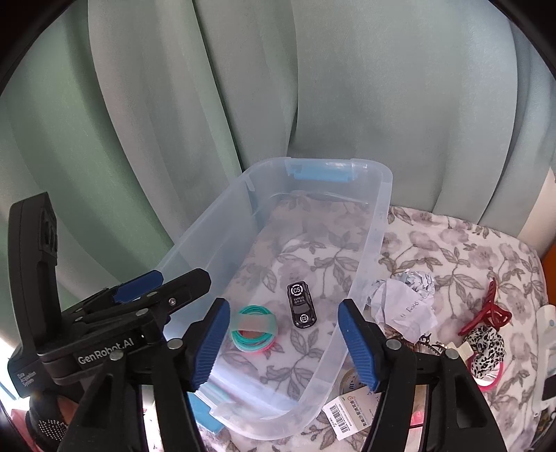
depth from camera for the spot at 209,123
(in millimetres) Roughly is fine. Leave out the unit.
279
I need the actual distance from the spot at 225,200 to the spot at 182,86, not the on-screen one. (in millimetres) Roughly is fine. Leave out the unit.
189
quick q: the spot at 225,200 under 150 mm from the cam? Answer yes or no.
No
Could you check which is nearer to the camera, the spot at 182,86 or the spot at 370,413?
spot at 370,413
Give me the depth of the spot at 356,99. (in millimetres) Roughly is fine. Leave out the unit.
241
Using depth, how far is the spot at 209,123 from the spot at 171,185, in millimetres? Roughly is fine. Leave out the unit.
113
